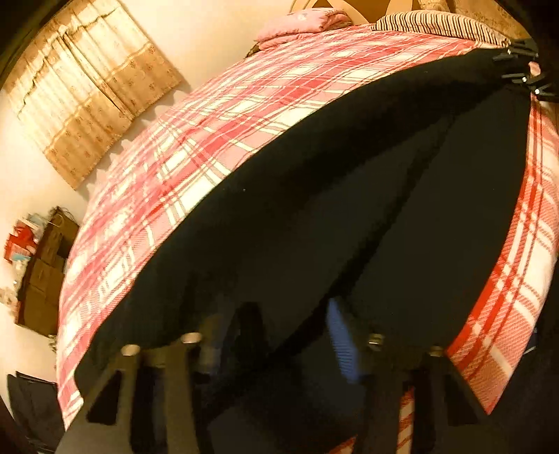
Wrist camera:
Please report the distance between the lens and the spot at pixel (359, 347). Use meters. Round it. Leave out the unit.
0.07
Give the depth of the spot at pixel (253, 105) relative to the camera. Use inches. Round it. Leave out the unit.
13
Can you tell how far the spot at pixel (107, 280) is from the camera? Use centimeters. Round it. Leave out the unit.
22
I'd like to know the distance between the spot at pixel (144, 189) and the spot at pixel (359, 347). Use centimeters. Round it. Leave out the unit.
40
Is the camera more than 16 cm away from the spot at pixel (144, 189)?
Yes
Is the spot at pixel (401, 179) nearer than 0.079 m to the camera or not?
No
